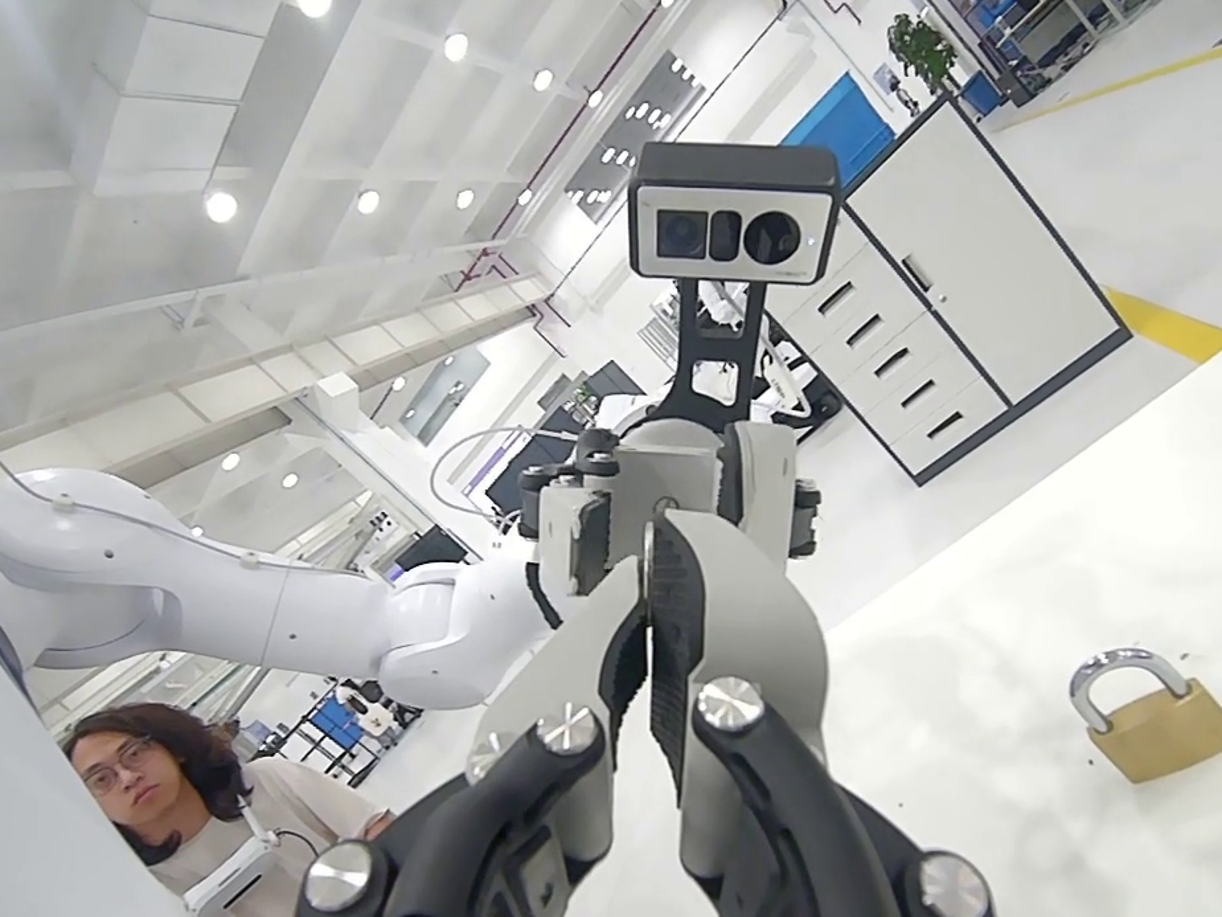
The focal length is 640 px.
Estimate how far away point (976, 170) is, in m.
1.52
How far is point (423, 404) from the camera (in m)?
5.71
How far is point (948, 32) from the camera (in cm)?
458.4
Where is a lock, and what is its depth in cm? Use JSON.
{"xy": [1164, 731], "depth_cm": 23.3}
